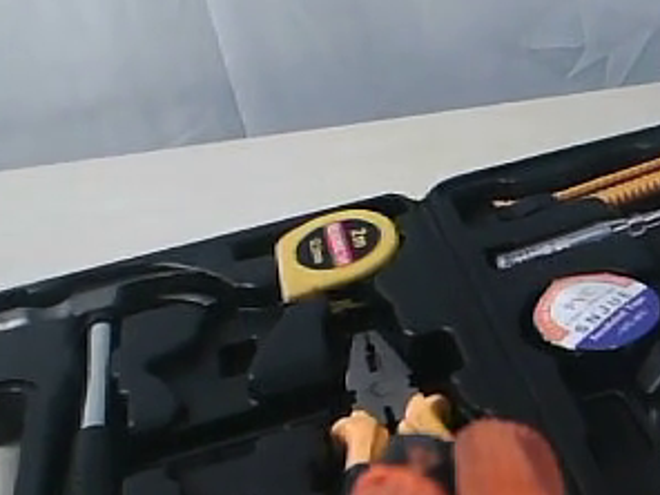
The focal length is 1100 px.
Identify the one closer to the camera: the point at (170, 235) or the point at (163, 482). -> The point at (163, 482)
What is the distance between the point at (290, 141) and the point at (101, 119), measured point to point? A rough figure will do. Spell it out. -> Nineteen centimetres
I'd like the distance from the camera to the point at (395, 161). A rough figure will do. Spell it out. -> Sixty-four centimetres
Which is further off, the point at (571, 248) or the point at (290, 141)? -> The point at (290, 141)
The point at (101, 119) is how far from the camera? A rough figure will do. Spell it out. -> Eighty-two centimetres
Estimate the distance that separates the point at (163, 482) and the point at (333, 204). A rough figure will do. Spell it out. -> Twenty-four centimetres
